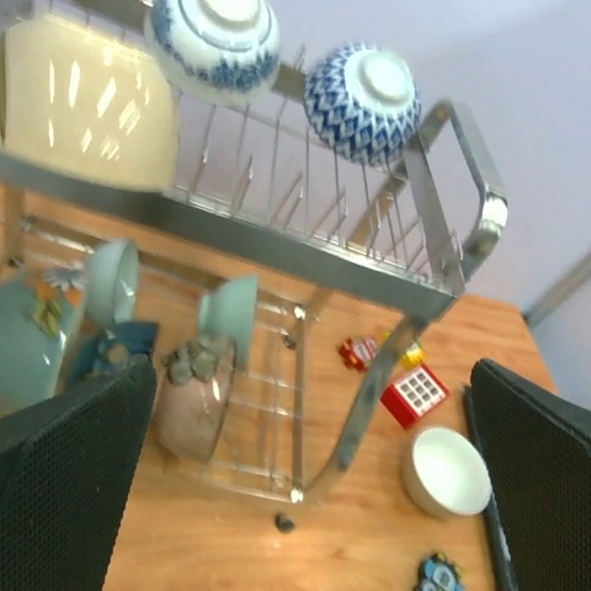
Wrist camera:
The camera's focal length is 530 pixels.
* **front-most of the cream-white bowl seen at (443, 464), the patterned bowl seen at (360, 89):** The patterned bowl.
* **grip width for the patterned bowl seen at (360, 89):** 10.8 cm.
